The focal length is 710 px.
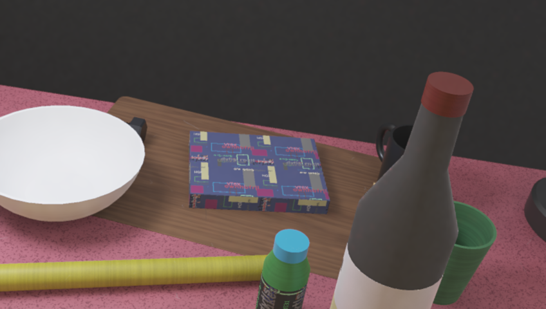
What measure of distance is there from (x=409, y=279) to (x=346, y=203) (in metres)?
0.33

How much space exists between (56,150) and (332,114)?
0.61 metres

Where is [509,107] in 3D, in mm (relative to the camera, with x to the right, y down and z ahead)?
(425, -85, 1279)

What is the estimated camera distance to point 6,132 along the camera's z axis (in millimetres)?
787

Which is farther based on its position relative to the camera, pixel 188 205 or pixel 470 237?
pixel 188 205

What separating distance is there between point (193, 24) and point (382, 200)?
80.4 cm

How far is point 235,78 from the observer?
4.220 ft

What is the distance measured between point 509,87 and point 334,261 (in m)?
0.66

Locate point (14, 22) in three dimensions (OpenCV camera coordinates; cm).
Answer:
(-45.6, -23.2, 125.6)

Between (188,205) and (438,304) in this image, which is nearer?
(438,304)

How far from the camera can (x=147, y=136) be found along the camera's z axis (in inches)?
35.30

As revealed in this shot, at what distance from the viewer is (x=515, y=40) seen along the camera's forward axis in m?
1.21

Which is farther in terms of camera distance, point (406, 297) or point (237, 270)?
point (237, 270)

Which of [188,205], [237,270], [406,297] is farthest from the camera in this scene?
[188,205]

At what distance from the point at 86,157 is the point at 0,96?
190 mm

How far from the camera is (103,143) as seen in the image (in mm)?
819

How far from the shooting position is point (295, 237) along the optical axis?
0.62 metres

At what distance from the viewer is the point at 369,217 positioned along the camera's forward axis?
0.51 meters

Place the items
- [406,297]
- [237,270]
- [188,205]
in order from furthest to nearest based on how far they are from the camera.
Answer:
[188,205] → [237,270] → [406,297]

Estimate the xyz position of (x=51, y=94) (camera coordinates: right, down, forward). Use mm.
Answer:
(-295, -80, 946)

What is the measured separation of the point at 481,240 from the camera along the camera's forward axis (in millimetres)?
713

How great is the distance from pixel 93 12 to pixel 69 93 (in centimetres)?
17.7

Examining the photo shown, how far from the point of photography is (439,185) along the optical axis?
1.606 feet
